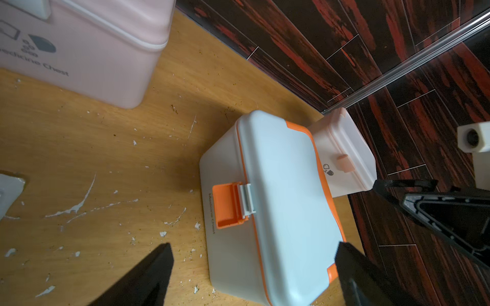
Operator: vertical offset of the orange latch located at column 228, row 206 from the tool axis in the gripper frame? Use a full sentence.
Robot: The up/down offset of the orange latch located at column 228, row 206 from the tool axis, in the gripper's frame, is 5.3 cm down.
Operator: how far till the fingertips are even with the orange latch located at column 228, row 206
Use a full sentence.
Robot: The orange latch located at column 228, row 206 lies ahead of the gripper tips, along the gripper axis, by 9.1 cm.
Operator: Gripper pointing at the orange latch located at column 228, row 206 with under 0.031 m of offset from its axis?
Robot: nope
